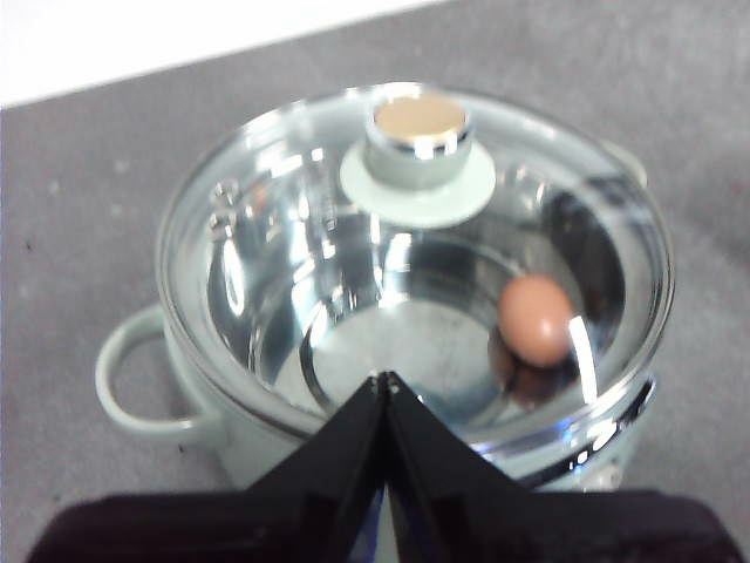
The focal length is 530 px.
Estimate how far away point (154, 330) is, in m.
0.261
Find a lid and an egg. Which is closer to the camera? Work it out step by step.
Lid: at (472, 305), depth ≈ 36.0 cm
Egg: at (534, 310), depth ≈ 29.4 cm
Compare the depths: 29.4 < 36.0
Closer: egg
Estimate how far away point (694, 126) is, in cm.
56.0
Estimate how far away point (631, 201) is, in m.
0.261
